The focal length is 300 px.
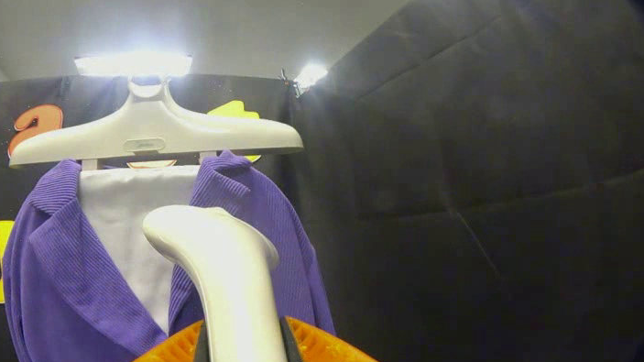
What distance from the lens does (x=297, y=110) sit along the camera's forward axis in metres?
1.39

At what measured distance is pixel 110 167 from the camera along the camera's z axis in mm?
280

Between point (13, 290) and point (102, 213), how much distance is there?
0.501ft

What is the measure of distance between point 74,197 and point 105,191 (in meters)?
0.04

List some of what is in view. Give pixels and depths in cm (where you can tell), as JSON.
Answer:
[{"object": "white hanger", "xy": [155, 136]}, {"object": "purple ribbed jacket", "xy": [63, 296], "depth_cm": 17.7}, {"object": "white shirt", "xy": [132, 230], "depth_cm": 26.0}, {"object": "steamer", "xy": [238, 341], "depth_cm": 9.8}]

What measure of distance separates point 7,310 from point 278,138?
42.4 cm

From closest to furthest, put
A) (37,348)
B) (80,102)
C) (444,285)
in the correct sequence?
1. (37,348)
2. (444,285)
3. (80,102)

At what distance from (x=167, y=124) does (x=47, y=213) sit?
189 mm

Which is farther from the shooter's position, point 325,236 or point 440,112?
point 325,236

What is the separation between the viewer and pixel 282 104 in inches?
53.91

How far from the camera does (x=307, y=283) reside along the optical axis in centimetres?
31.7

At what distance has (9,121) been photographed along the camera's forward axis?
608mm

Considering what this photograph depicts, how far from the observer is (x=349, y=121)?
3.348 ft

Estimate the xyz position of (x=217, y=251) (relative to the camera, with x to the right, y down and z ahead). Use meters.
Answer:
(-0.049, 0.039, 0.135)

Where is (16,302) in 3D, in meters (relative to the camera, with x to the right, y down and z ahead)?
(-0.301, 0.149, 0.159)

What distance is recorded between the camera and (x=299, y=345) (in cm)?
10.3

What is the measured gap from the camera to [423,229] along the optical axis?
26.95 inches

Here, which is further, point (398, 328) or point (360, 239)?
point (360, 239)
